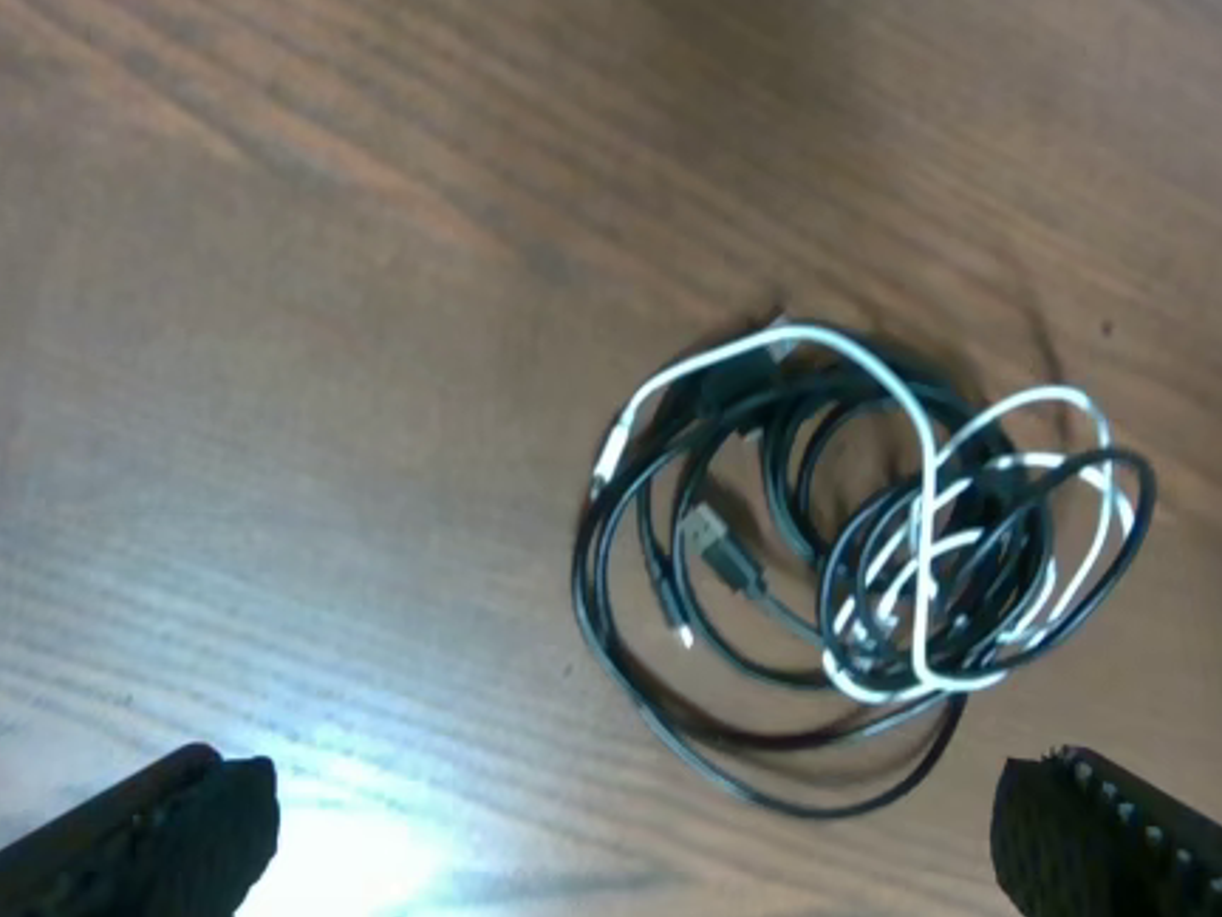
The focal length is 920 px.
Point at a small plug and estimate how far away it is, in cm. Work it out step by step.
Position in the image: (711, 541)
Edge pixels: (686, 512), (757, 593)
Span in the image = sqrt((757 - 686)**2 + (593 - 512)**2) = 108 px
Actual span ~ 3.9 cm
Distance from the camera = focal length * actual span / span in the image = 920 * 3.9 / 108 = 33.2 cm
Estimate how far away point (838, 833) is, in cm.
34.1
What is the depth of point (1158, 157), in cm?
36.2
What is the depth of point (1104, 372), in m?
0.361
